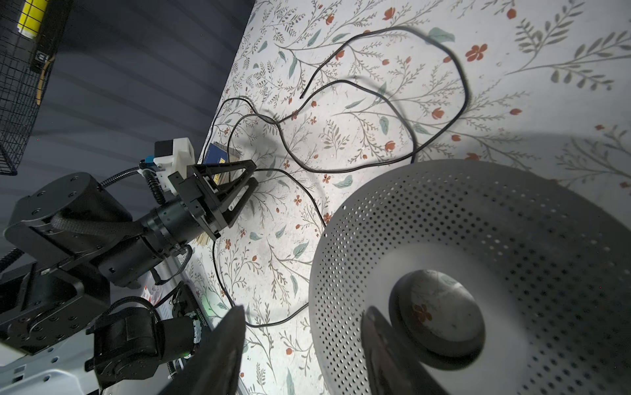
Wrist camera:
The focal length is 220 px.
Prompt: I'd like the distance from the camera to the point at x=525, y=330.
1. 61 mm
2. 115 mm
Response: 2. 115 mm

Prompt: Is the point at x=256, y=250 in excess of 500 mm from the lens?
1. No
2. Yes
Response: 1. No

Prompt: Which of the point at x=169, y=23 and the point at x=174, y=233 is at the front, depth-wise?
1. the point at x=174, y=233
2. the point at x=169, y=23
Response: 1. the point at x=174, y=233

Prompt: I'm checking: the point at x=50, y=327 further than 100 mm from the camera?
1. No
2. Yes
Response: 2. Yes

